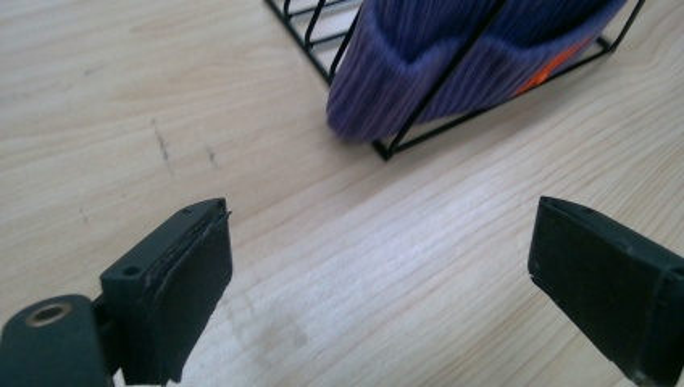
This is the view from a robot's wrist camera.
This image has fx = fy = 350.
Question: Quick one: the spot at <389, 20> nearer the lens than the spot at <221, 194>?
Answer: yep

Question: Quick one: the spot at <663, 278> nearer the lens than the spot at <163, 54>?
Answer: yep

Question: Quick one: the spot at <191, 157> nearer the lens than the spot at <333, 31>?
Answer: yep

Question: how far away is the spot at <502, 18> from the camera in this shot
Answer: Looks like 148 mm.

